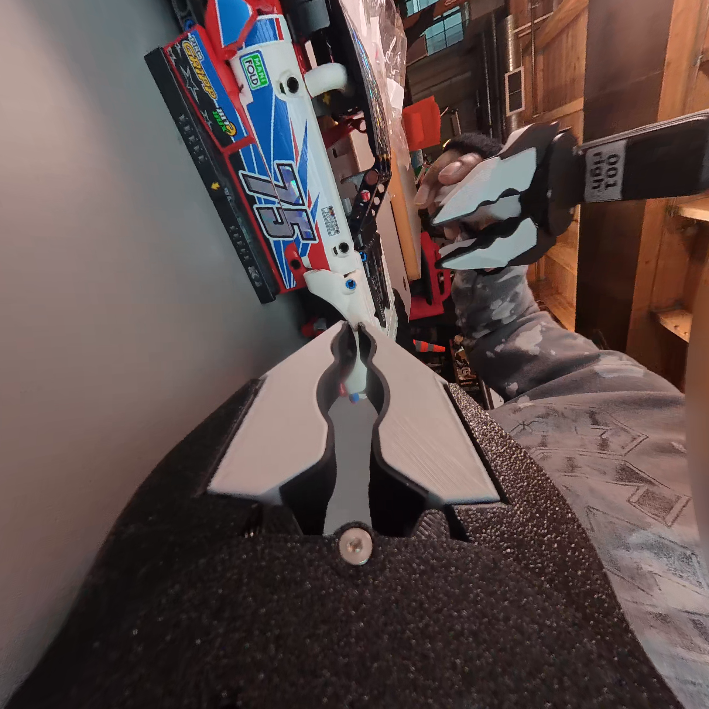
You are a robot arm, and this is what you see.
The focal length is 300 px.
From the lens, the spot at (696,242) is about 316.8cm away.
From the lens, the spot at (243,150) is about 12.3cm away.
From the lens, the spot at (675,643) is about 18.8cm away.
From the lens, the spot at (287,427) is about 7.9cm away.
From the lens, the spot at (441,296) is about 130.6cm away.
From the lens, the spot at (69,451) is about 6.9cm away.
